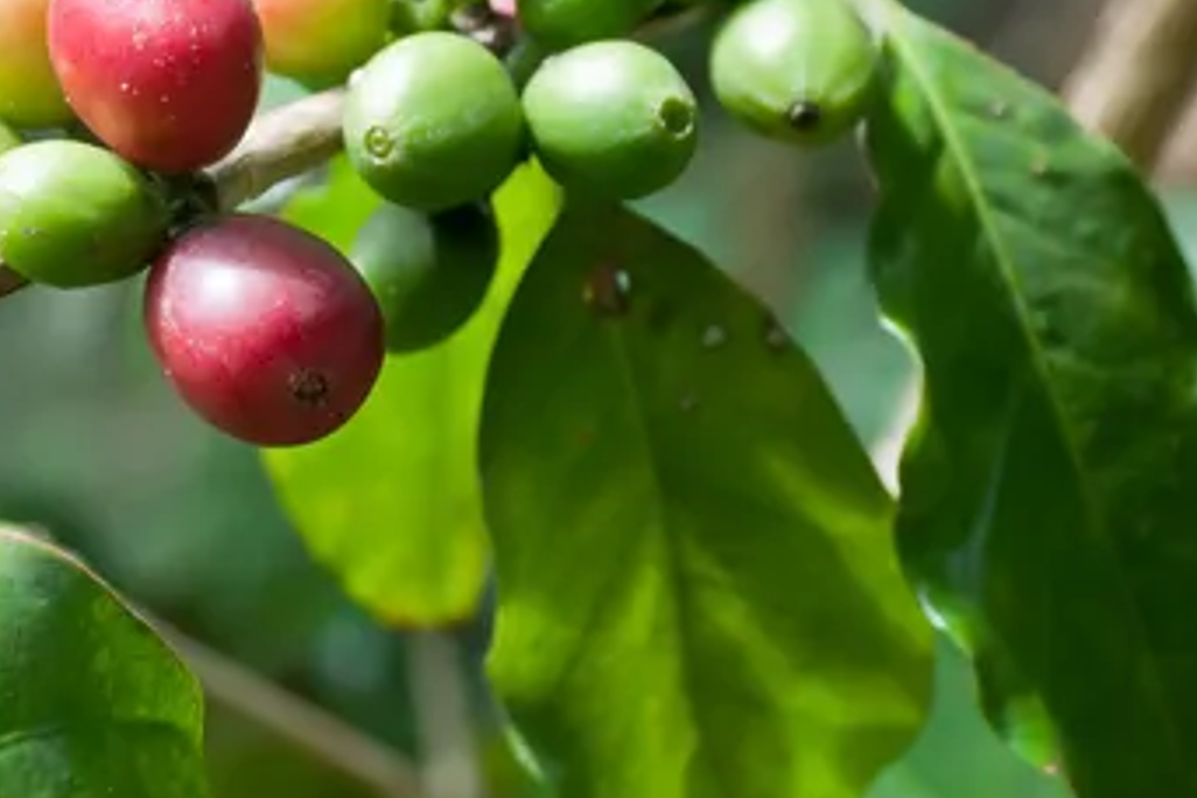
Q1. Measured from the camera, is the red coffee cherry located at 264,330 farther than the large green leaf located at 1093,491? Yes or no?
A1. no

Q2. What's the spatial distance between the large green leaf located at 1093,491 and the surface at 183,54, in inches?
A2. 2.9 in

Q3. Please report how much more distance separates the camera from the surface at 533,600 than from the cluster of coffee cherries located at 404,57. Use inches.
A3. 1.2 in

Q4. Camera-to-surface at 1006,491 range, in inches?
A4. 8.2 in

Q5. If I'm looking through this camera, how far away is the surface at 183,54, in inches?
A5. 7.2 in

Q6. Find the distance between the surface at 145,68 and the camera. Use inches.
A6. 7.2 in

Q7. In three-dimensional space, how far apart are the cluster of coffee cherries located at 404,57 and the red coffee cherry located at 264,330, in inches?
A7. 0.8 in

